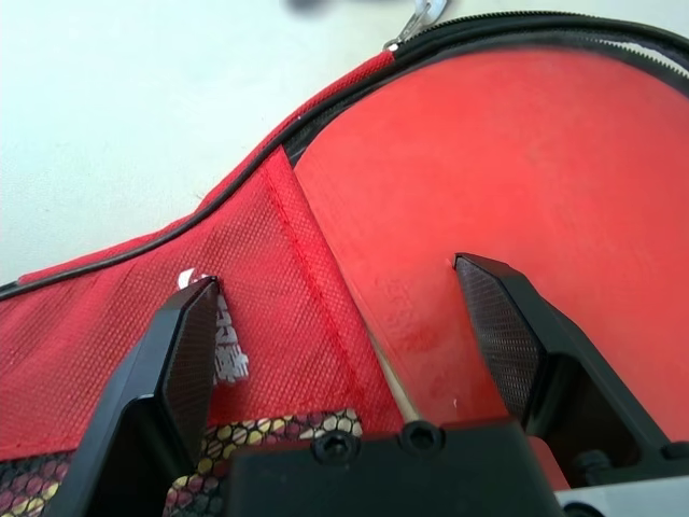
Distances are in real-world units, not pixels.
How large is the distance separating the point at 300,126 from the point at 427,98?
1.79 inches

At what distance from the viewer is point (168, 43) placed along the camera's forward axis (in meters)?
0.171

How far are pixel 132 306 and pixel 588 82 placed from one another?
0.167 metres

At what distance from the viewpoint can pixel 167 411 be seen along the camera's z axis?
3.11 inches

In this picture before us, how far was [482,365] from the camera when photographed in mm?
121

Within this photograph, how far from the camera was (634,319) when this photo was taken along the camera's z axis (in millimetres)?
123

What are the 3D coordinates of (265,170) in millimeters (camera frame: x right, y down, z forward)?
(-24, -29, 140)

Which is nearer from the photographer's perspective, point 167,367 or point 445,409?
point 167,367

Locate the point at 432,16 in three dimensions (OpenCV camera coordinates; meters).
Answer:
(0.038, -0.098, 0.171)

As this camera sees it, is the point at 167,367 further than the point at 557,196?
No

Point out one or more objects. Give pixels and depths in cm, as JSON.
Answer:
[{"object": "ping-pong paddle", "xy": [560, 194], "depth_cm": 13.6}]

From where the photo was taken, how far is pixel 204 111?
16.1 centimetres

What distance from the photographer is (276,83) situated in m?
0.164

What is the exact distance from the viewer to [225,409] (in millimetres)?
113

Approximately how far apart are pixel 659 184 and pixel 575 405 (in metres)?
0.095

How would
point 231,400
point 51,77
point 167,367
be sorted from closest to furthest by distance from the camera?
point 167,367, point 231,400, point 51,77

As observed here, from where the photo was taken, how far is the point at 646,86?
14.6cm

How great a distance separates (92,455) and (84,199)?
0.110 meters
